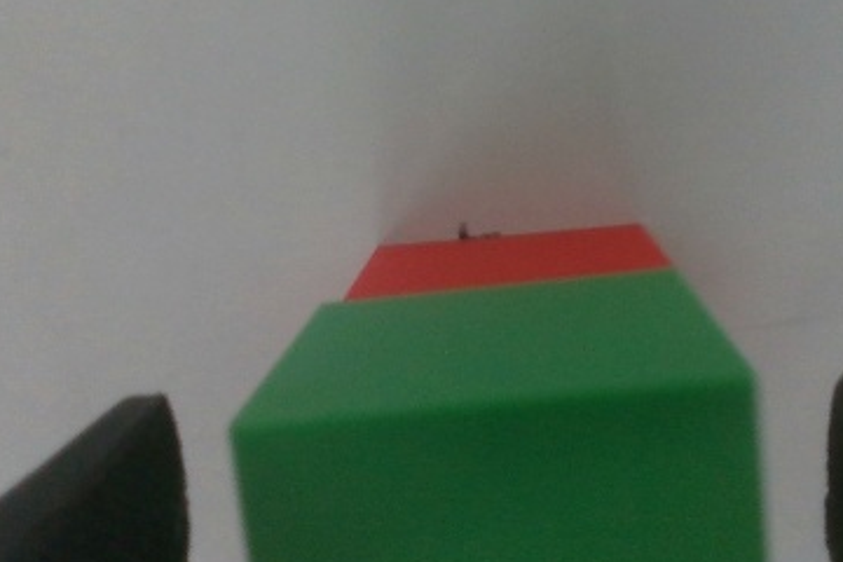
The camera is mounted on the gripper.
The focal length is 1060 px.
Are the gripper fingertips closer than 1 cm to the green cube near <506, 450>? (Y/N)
N.
